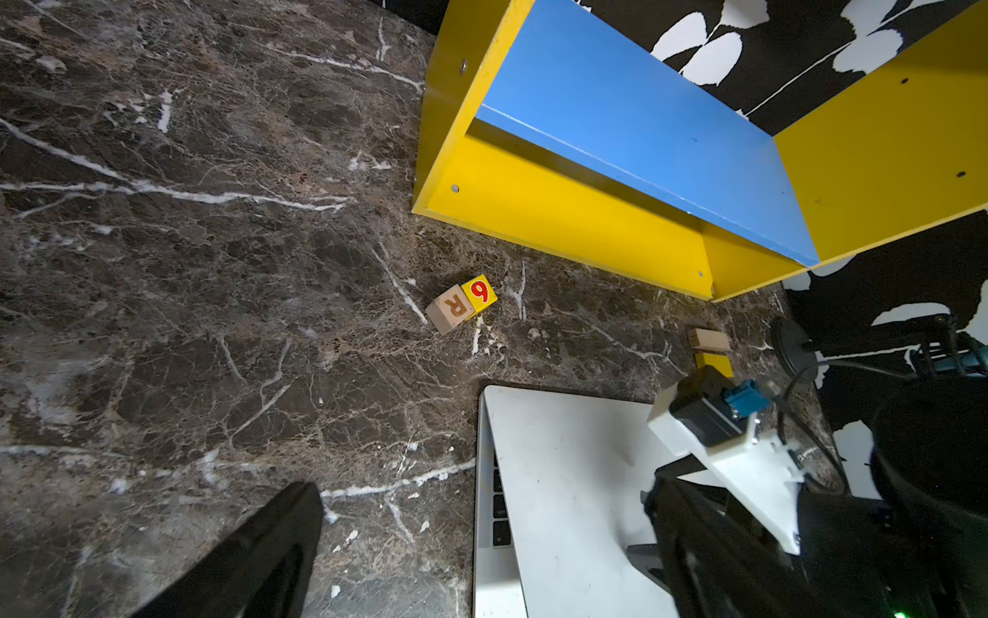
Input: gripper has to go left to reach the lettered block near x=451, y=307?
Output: Yep
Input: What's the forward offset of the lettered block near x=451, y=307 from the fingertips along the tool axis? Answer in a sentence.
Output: For the fingertips to be even with the lettered block near x=451, y=307, the arm must advance 214 millimeters.
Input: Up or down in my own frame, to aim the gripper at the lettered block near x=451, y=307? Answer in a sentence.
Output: To aim directly at the lettered block near x=451, y=307, the end effector must shift, in its own frame, down.
